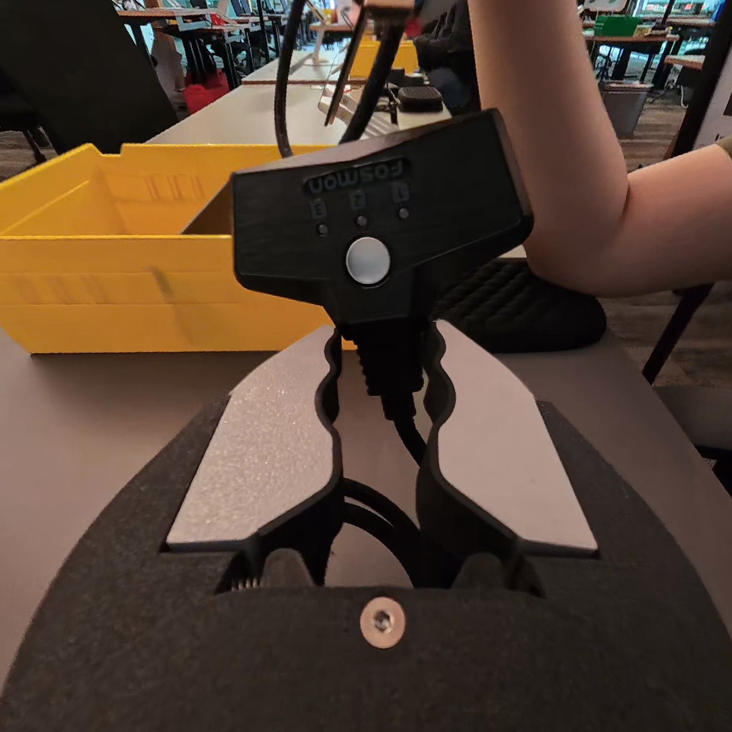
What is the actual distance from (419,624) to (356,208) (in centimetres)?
10.7

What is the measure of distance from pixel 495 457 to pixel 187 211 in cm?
44.5

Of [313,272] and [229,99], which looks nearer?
[313,272]

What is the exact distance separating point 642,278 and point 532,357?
0.11 metres

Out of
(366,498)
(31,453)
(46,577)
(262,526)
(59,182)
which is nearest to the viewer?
(262,526)

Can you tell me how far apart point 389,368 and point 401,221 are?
0.156 feet

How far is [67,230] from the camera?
356mm

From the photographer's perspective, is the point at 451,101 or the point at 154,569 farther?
the point at 451,101

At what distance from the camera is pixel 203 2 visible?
4.75 meters

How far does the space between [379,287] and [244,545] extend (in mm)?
82

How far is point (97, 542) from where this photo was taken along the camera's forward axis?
6.5cm

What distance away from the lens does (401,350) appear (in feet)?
0.42

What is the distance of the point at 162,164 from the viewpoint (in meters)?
0.39

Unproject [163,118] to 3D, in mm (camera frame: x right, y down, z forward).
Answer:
(-666, -828, 1289)

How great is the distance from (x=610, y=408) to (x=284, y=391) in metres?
0.25

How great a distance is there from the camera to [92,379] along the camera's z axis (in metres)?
0.29

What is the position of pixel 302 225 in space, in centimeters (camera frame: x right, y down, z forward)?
(-2.0, -4.6, 12.3)

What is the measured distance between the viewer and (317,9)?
11.133 ft

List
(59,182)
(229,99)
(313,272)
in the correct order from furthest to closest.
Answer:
(229,99) > (59,182) > (313,272)

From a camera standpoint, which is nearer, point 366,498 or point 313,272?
point 313,272

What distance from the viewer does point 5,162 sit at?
3.05 m

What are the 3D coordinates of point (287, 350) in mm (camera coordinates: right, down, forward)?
(-22, -5, 112)

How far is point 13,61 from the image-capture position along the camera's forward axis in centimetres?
95.3
